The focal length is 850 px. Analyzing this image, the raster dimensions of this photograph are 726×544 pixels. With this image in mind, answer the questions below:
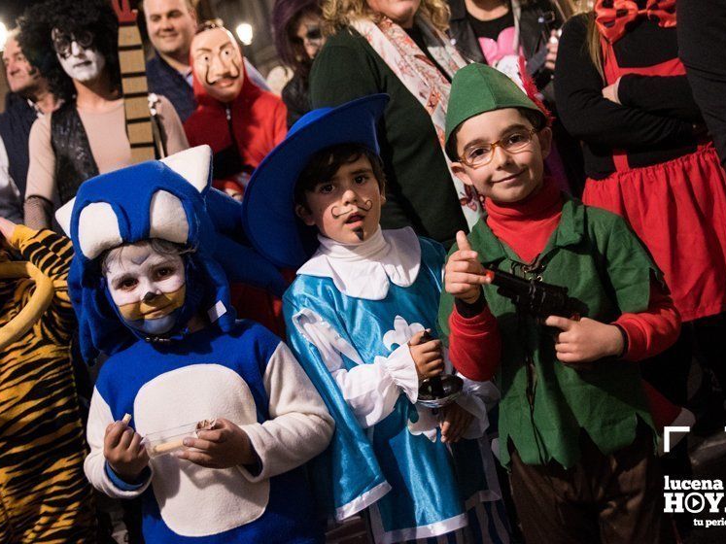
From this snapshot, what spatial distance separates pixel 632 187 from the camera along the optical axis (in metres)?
2.86

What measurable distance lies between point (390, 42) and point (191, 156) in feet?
2.78

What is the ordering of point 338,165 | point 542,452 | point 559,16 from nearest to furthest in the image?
point 542,452 < point 338,165 < point 559,16

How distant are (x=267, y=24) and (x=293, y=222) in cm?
863

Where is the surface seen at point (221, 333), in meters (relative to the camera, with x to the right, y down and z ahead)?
(-0.39, 0.17, 2.34)

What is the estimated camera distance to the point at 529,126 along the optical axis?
86.5 inches

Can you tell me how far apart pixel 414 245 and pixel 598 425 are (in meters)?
0.82

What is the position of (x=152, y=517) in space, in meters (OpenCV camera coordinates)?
(-0.57, 0.66, 2.29)

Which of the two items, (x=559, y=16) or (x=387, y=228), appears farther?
(x=559, y=16)

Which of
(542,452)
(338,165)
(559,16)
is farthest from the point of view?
(559,16)

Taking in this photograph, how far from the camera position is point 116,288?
7.33 feet

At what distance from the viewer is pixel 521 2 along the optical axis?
12.2ft

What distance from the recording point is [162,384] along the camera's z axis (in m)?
2.26

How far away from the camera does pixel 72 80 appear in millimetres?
3858

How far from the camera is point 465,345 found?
2062 millimetres

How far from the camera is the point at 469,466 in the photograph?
2486 mm

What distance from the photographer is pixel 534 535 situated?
221cm

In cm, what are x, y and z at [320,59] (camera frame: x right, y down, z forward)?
(-15, -74, 293)

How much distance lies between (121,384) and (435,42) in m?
1.67

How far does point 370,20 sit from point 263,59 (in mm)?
8206

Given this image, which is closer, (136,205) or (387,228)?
(136,205)

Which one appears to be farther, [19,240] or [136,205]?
[19,240]

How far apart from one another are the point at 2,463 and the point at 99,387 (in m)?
0.46
